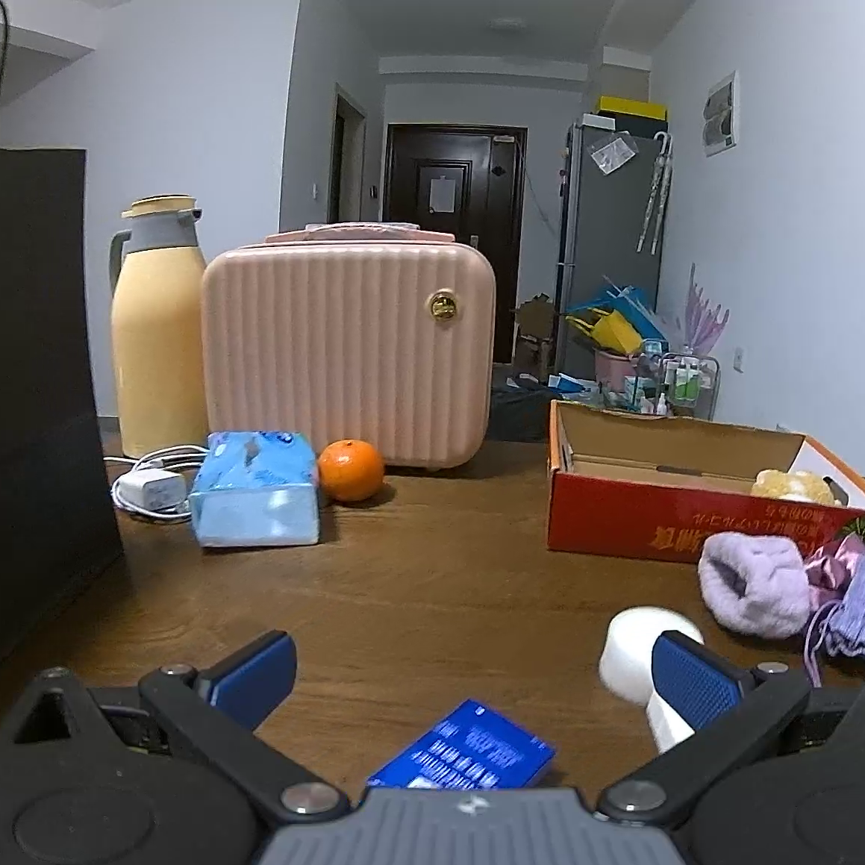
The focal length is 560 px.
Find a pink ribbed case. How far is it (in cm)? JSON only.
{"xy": [327, 342], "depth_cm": 51.7}
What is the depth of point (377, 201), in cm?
407.6
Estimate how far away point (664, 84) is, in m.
2.466
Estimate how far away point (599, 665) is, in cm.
32.8
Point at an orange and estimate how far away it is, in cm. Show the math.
Pixel: (351, 466)
Endpoints: (347, 439), (356, 501)
Apparent span = sqrt((356 - 347)^2 + (501 - 439)^2) = 63 px
Physical span ≈ 5.8 cm
Depth = focal length * physical span / apparent span = 560 * 5.8 / 63 = 51.6 cm
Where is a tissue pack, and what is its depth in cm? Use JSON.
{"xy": [256, 480], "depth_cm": 41.5}
